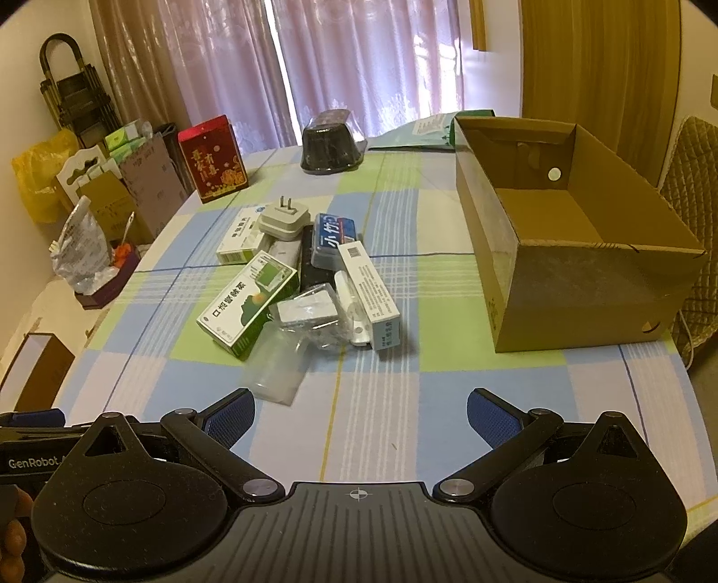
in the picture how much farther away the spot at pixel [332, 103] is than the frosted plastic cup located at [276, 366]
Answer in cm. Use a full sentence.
The additional distance from the camera to the spot at pixel [332, 103], beyond the frosted plastic cup located at [276, 366], is 107.0 cm.
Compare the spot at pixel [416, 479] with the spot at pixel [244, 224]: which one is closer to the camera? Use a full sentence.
In this photo, of the spot at pixel [416, 479] and the spot at pixel [244, 224], the one closer to the camera is the spot at pixel [416, 479].
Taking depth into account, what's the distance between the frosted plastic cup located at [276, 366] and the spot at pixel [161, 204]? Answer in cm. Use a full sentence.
Measured in 3D, the distance from the frosted plastic cup located at [276, 366] to the spot at pixel [161, 204] is 126.6 cm.
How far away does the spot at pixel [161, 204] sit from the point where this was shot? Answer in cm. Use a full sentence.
Along the camera's viewing axis, the spot at pixel [161, 204] is 120.2 cm out.
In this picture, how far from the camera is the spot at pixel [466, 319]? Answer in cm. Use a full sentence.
Along the camera's viewing axis, the spot at pixel [466, 319] is 33.7 cm out.
